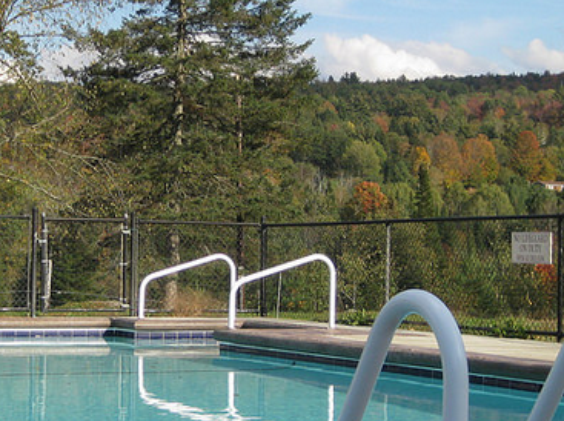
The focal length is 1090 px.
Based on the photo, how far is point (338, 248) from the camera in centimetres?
2459

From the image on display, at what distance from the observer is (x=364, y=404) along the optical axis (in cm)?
310

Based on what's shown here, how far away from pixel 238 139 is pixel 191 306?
1134 centimetres

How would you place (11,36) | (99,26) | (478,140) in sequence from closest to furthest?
(11,36) < (99,26) < (478,140)

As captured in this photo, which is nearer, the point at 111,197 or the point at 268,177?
the point at 111,197

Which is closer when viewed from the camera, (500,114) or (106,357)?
(106,357)

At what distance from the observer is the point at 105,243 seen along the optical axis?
21.8 metres

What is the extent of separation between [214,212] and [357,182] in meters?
27.6

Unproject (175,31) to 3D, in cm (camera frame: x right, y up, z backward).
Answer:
(-275, 463, -2822)

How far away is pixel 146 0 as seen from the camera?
27451 millimetres

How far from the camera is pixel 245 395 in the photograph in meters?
8.60

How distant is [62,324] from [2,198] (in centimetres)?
616

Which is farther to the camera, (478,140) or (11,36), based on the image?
(478,140)

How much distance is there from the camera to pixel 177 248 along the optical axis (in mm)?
25867

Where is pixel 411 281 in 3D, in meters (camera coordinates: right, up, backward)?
(2.83, -1.58, -24.24)

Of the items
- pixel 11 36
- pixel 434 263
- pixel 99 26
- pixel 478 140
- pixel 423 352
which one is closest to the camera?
pixel 423 352

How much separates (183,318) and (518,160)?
54522 millimetres

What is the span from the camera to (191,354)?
11.8 metres

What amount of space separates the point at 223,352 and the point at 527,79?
64.7 meters

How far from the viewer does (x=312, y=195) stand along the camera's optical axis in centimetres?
3578

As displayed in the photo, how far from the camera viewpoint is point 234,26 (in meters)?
29.0

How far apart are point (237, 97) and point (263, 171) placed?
82.3 inches

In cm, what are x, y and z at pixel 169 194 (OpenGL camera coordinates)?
(-279, 40, -2694)
